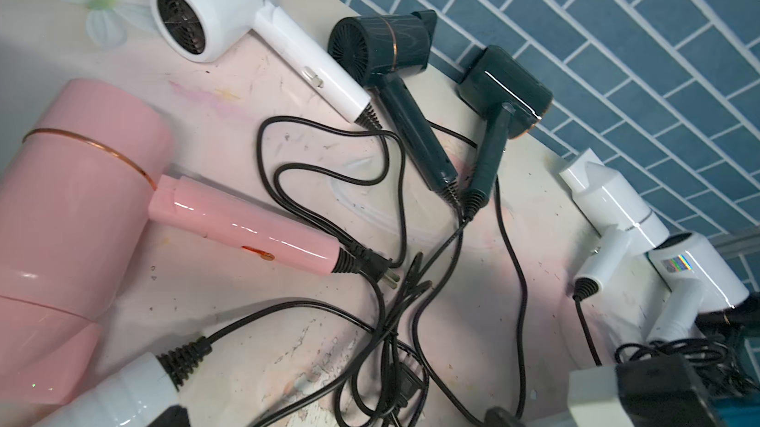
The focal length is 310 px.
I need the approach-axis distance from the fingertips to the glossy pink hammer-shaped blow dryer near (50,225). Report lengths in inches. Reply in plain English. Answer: Along where the gripper points, the separation between its tips and the glossy pink hammer-shaped blow dryer near (50,225) is 2.9 in.
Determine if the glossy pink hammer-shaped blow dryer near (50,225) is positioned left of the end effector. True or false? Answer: true
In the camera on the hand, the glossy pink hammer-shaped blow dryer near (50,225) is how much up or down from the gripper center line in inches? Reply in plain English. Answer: From the hand camera's perspective, the glossy pink hammer-shaped blow dryer near (50,225) is offset from the gripper centerline by 0.9 in up.
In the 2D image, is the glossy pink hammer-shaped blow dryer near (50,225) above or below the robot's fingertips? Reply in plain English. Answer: The glossy pink hammer-shaped blow dryer near (50,225) appears above the robot's fingertips in the 2D image.
